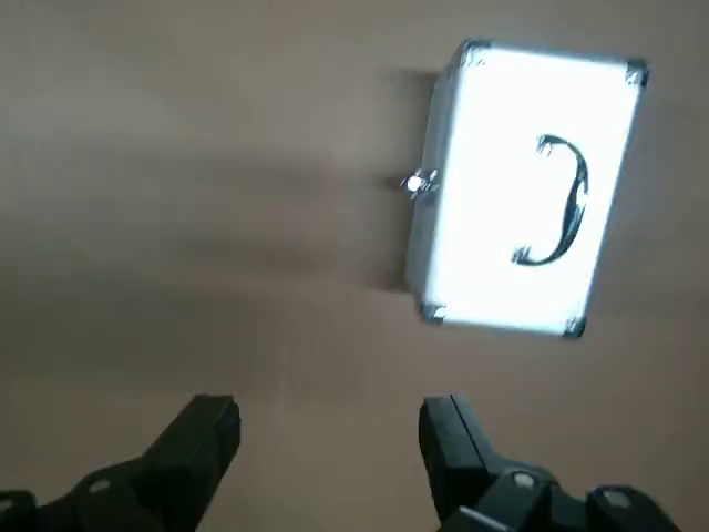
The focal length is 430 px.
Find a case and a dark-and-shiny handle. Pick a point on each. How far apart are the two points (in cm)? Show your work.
Case: at (511, 188), depth: about 38.7 cm
Dark-and-shiny handle: at (574, 210), depth: about 38.8 cm
Offset in the image plane: about 6.1 cm
Depth offset = 38.8 - 38.7 = 0.1 cm
Straight-line distance = sqrt(offset in the image plane^2 + depth offset^2) = sqrt(6.1^2 + 0.1^2) = 6.1 cm
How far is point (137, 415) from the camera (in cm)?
59.4
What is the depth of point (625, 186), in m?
0.517
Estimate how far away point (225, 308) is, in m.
0.557
